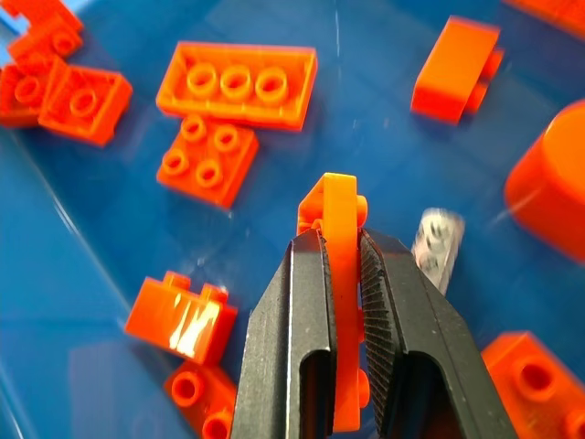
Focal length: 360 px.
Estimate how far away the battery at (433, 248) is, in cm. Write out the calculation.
True size ≈ 1.3 cm
Edges: (414, 242), (456, 255)
Size in the image = √((456 − 414)² + (255 − 242)²) = 44 px
Depth = focal length × true size ÷ size in the image = 360 × 1.3 ÷ 44 = 10.6 cm
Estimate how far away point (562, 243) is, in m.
0.117
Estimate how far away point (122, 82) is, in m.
0.160
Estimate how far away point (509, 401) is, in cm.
9.5
